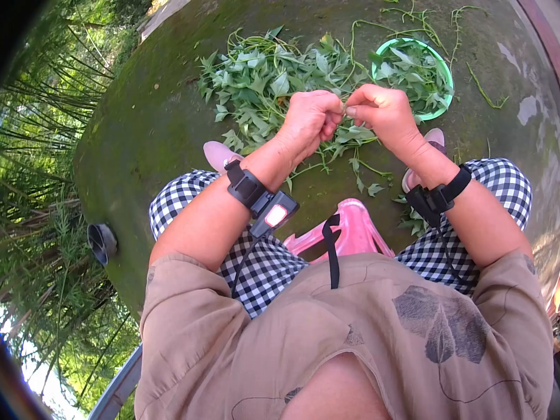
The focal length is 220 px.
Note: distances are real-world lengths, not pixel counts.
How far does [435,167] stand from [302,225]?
1.964 ft

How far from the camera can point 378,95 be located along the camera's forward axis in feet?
0.76

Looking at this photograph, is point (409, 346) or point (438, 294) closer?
point (409, 346)

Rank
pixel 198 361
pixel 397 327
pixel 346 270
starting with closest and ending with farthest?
1. pixel 198 361
2. pixel 397 327
3. pixel 346 270

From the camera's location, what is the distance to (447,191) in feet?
0.71

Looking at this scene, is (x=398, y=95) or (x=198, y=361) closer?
(x=198, y=361)

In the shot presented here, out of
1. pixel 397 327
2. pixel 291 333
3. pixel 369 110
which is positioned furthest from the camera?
pixel 369 110

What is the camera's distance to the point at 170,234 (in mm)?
254

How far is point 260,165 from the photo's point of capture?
266 millimetres

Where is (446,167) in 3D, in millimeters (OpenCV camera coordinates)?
(210, -56, 212)

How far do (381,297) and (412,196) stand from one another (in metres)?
0.17

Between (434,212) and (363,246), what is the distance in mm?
257

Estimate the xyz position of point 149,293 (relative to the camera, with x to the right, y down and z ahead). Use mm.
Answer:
(-157, 96, 207)

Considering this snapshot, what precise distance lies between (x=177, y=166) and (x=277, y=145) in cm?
75.2

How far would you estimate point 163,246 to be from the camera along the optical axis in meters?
0.25

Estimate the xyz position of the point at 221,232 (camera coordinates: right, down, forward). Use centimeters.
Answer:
(-7.4, 2.7, 26.3)

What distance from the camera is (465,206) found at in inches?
7.89

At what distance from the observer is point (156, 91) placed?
777 mm

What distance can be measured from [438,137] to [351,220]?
0.43 metres

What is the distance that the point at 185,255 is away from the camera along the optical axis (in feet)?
0.81

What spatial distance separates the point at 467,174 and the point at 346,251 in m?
0.35

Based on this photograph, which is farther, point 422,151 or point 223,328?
point 422,151

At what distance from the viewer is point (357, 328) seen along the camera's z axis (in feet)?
0.66
